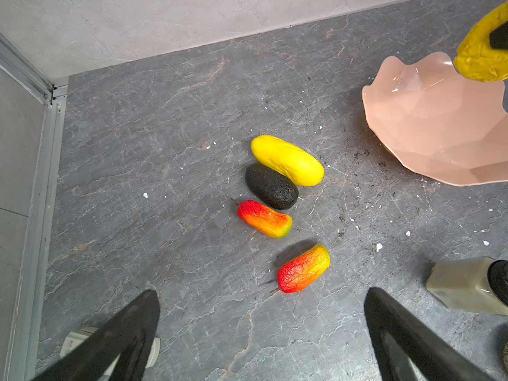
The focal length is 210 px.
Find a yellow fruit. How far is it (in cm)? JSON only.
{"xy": [484, 64], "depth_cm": 21.9}
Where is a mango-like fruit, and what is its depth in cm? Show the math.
Location: (283, 156)
Edge pixels: (253, 139), (321, 180)
Span in the image = sqrt((321 - 253)**2 + (180 - 139)**2) = 79 px
Real span ~ 12.5 cm
Depth = focal length * real span / span in the image = 210 * 12.5 / 79 = 33.2 cm
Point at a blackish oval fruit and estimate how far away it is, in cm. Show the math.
Location: (272, 187)
Edge pixels: (245, 174), (296, 201)
Span in the image = sqrt((296 - 245)**2 + (201 - 174)**2) = 58 px
Real span ~ 8.8 cm
Depth = focal length * real span / span in the image = 210 * 8.8 / 58 = 31.9 cm
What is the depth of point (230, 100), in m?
0.442
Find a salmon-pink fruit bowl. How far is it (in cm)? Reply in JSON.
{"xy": [439, 119], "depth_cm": 39.3}
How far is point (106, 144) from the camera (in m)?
0.408
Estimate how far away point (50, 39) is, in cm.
42.7
